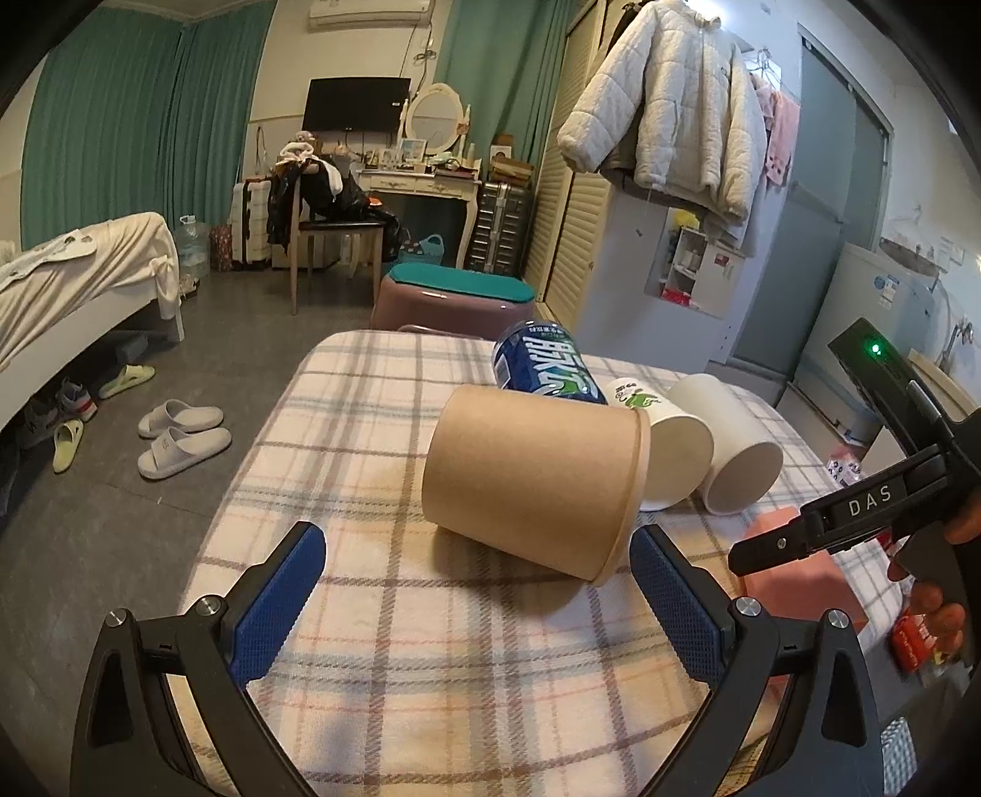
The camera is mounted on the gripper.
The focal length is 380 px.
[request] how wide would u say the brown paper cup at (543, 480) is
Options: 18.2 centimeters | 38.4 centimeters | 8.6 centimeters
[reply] 8.6 centimeters
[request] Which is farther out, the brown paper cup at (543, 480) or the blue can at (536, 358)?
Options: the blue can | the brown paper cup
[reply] the blue can
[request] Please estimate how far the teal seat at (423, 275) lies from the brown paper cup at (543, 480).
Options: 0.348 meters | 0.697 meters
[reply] 0.697 meters
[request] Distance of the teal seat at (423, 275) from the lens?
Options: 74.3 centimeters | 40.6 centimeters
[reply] 74.3 centimeters
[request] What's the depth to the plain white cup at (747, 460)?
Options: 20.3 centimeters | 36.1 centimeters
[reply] 20.3 centimeters
